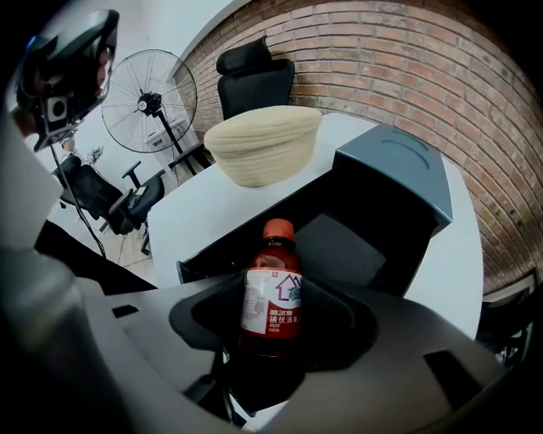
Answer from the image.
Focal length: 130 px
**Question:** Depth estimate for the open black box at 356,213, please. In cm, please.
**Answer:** 16.4 centimetres

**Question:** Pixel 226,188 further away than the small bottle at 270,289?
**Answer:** yes

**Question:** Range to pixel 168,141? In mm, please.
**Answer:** 1341 millimetres

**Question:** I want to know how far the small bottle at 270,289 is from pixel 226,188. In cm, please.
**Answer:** 19.3 centimetres

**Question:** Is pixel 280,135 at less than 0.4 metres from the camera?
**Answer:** yes

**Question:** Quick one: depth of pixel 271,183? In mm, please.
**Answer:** 214 millimetres

